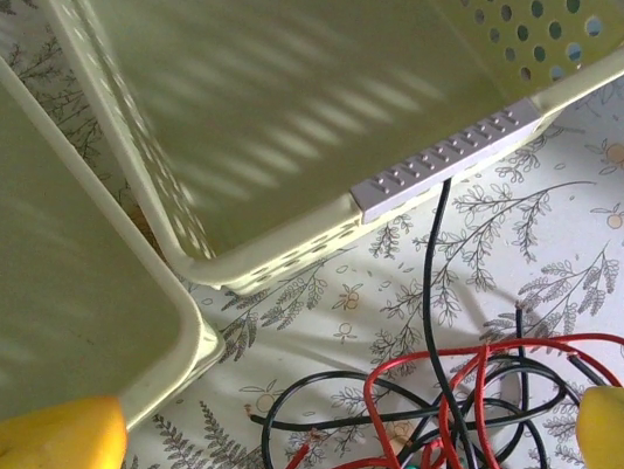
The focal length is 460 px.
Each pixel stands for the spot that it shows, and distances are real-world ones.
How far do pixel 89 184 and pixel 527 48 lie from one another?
8.58 inches

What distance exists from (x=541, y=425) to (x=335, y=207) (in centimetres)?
15.0

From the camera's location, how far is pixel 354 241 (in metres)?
0.240

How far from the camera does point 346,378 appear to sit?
0.218m

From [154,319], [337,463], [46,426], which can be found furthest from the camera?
[154,319]

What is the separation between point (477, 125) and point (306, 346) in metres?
0.129

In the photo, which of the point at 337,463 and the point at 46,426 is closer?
the point at 46,426

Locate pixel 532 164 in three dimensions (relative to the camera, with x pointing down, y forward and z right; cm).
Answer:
(-4.0, 25.0, 12.4)

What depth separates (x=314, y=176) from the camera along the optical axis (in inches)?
9.79

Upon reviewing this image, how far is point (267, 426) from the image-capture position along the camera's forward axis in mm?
207

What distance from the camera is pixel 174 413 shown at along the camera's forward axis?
0.216 metres

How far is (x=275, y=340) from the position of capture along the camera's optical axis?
225mm

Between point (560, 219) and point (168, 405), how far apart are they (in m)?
0.223

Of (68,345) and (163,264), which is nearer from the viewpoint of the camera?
(163,264)

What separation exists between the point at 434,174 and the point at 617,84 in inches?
7.48

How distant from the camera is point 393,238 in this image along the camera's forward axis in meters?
0.240

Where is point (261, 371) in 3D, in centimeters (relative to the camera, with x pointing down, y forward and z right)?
(6.6, 22.1, -2.4)

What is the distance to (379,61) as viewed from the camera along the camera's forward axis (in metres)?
0.271

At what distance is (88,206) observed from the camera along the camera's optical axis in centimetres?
24.9

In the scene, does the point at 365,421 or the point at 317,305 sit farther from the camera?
the point at 317,305

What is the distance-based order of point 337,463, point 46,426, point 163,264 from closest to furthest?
point 46,426 < point 163,264 < point 337,463

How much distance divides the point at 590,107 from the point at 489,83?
0.063 m

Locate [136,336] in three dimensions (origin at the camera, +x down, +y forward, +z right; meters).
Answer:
(0.050, 0.225, -0.085)
